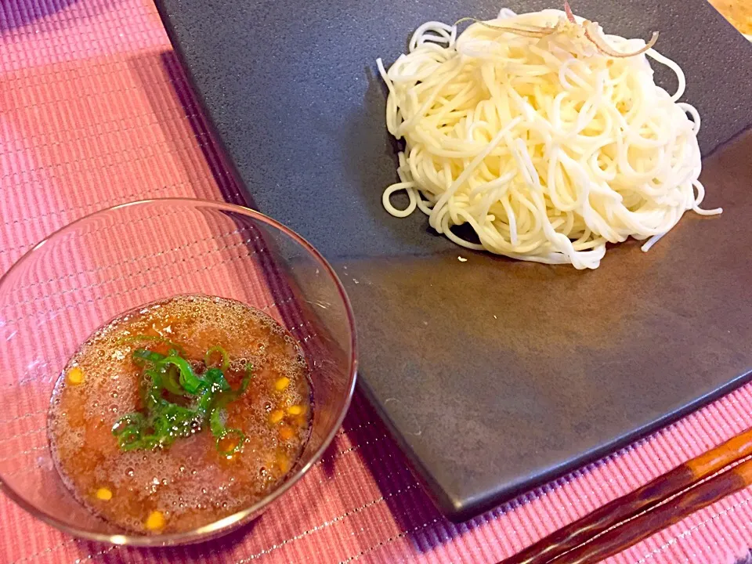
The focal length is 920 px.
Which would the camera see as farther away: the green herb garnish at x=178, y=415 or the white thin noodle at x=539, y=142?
It's the white thin noodle.
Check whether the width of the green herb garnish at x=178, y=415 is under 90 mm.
yes
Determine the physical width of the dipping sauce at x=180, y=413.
Around 78 mm, I'd say.
